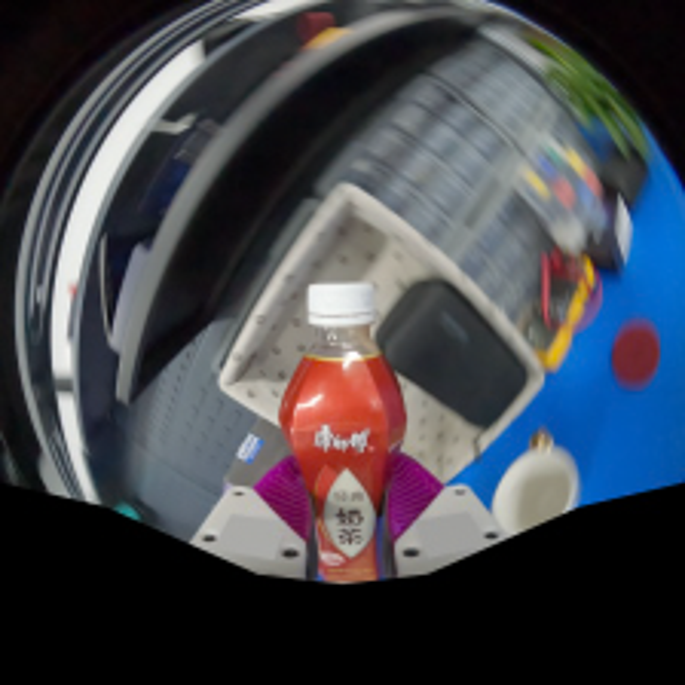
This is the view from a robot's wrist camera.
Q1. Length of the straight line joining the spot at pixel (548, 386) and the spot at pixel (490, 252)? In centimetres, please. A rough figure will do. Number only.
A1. 21

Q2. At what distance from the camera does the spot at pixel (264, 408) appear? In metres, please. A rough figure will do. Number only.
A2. 0.29

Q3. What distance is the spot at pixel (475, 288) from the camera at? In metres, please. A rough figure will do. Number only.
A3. 0.24

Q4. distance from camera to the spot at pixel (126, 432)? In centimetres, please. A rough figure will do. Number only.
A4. 63

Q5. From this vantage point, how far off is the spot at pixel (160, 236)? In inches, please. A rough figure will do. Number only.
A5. 7

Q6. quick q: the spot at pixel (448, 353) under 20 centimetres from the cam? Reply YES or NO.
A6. NO.

